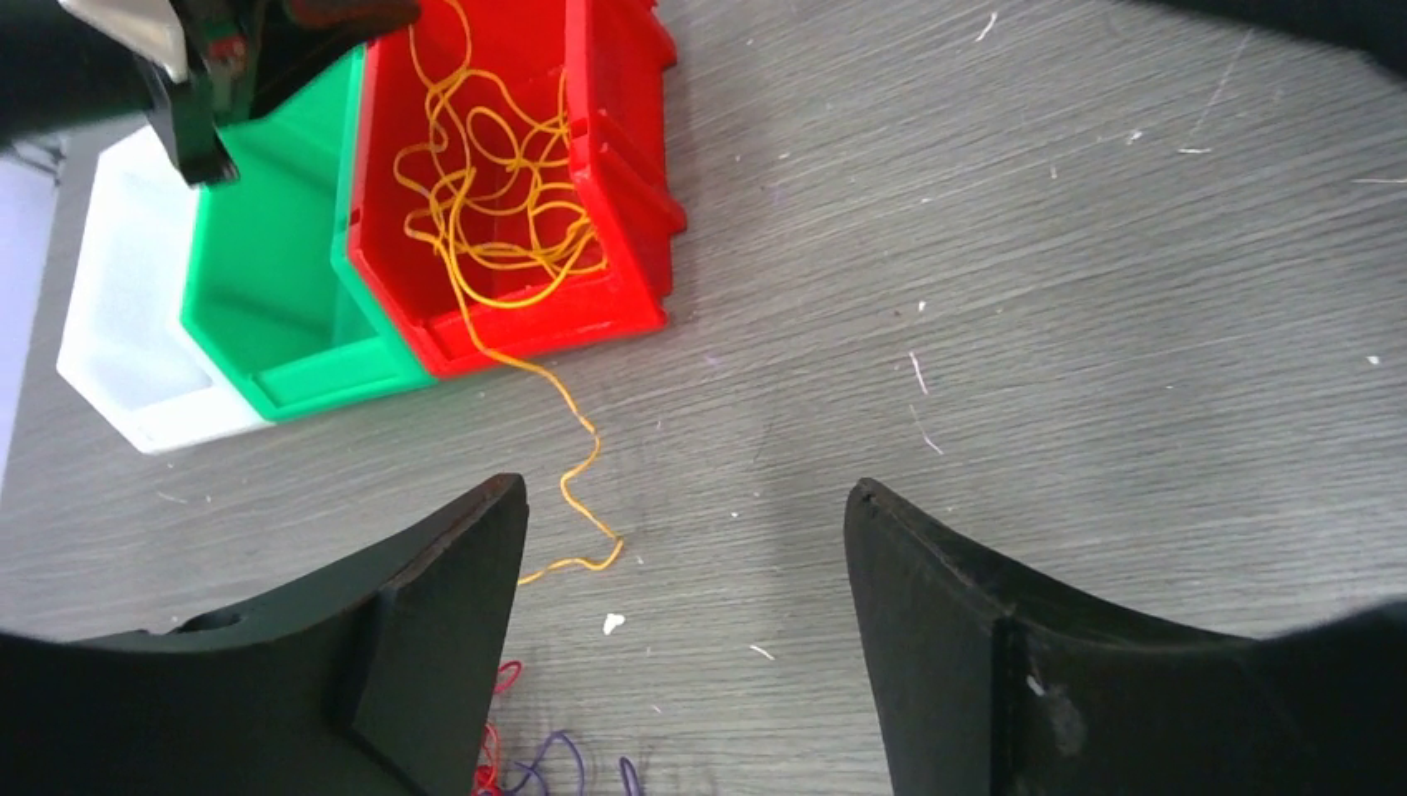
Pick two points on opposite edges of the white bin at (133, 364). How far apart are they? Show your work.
True size ≈ 17.4 cm
Edges: (96, 175), (178, 448)
Apparent size = sqrt((178 - 96)^2 + (448 - 175)^2) = 285 px
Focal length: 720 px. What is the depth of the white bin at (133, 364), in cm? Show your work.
Depth = focal length * true size / apparent size = 720 * 17.4 / 285 = 44.0 cm
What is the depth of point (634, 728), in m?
0.28
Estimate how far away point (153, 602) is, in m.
0.44
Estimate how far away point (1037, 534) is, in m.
0.23
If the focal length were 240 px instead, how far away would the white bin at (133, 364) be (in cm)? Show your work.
Depth = focal length * true size / apparent size = 240 * 17.4 / 285 = 14.7 cm
